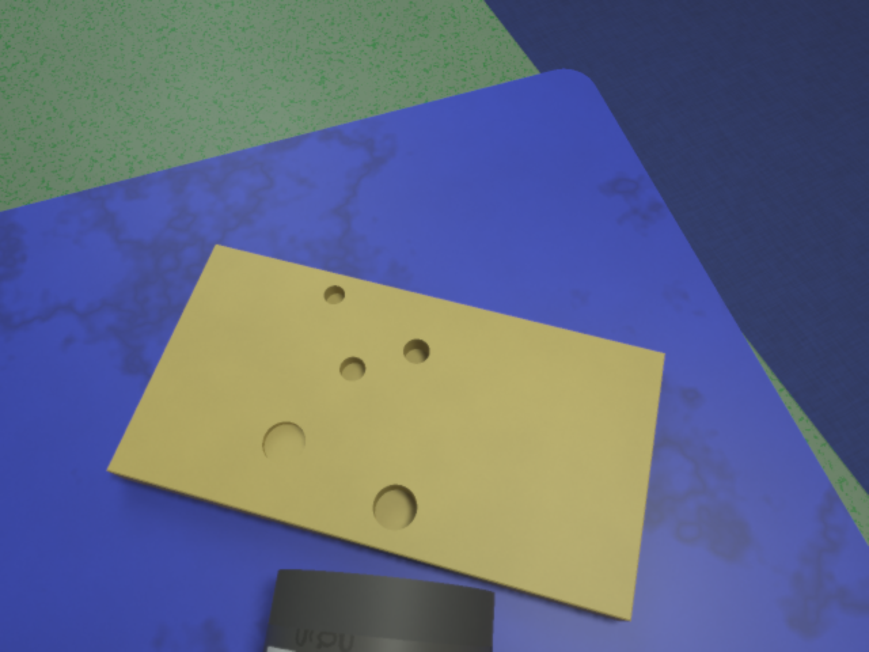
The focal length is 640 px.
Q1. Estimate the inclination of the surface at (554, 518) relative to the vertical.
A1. 90°

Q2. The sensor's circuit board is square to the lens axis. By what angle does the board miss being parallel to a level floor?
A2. 25°

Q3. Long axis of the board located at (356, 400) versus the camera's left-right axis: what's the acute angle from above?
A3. 15°

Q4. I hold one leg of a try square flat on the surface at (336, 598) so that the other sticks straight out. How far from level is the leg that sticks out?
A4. 70°

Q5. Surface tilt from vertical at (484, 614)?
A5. 26°

